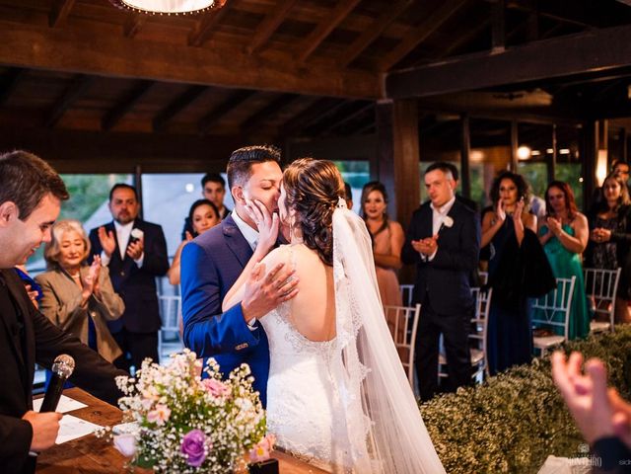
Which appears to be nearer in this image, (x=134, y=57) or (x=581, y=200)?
(x=134, y=57)

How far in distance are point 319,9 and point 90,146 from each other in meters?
2.80

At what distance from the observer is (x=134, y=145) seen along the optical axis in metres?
7.00

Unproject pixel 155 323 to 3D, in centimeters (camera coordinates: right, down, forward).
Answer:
(-120, 65, 492)

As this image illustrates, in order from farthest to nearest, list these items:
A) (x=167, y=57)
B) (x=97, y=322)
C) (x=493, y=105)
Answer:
(x=493, y=105) > (x=167, y=57) > (x=97, y=322)

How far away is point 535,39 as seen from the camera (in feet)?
18.4

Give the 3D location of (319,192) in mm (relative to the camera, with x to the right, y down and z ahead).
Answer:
(16, -160, 2344)

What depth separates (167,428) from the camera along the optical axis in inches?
57.7

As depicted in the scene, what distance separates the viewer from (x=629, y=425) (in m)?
0.99

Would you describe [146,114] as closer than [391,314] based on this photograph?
No

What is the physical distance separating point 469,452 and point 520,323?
244 centimetres

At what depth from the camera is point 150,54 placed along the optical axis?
4.91 meters

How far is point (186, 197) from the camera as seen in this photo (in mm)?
7562

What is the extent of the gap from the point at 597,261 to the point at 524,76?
7.10ft

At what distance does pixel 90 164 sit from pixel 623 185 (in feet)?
17.5

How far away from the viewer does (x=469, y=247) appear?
474 centimetres

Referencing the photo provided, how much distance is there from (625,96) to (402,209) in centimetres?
474

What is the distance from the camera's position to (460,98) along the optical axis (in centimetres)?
746

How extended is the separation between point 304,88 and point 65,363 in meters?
4.58

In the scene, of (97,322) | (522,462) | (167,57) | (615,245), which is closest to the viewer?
(522,462)

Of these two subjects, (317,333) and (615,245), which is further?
(615,245)

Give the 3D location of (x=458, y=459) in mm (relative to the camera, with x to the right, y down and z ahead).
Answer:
(634, 983, 2902)

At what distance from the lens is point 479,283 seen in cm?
532
